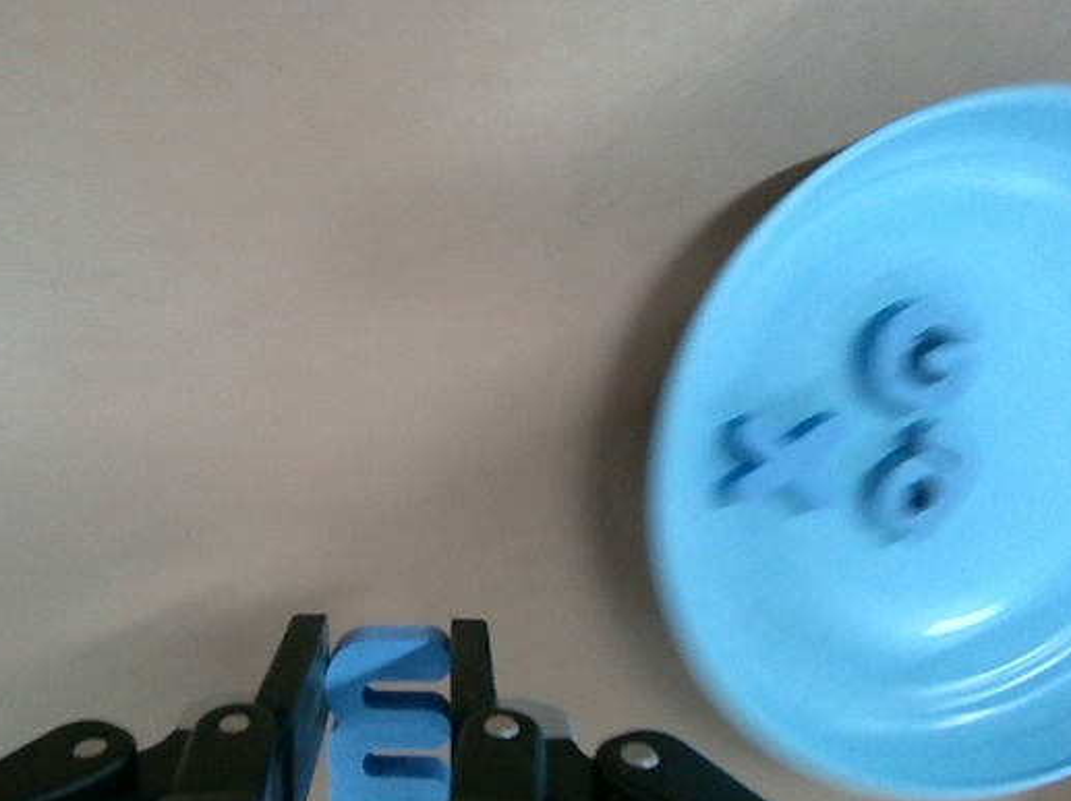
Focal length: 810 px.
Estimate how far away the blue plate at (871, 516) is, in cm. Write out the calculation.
True span ≈ 17.9 cm
Opposite edges: (871, 137), (871, 789)
Span in the image = 789 - 137 = 652 px
Distance from the camera = focal length × true span / span in the image = 810 × 17.9 / 652 = 22.2 cm
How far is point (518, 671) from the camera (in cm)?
23.9
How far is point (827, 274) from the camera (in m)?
0.224
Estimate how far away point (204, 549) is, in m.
0.222
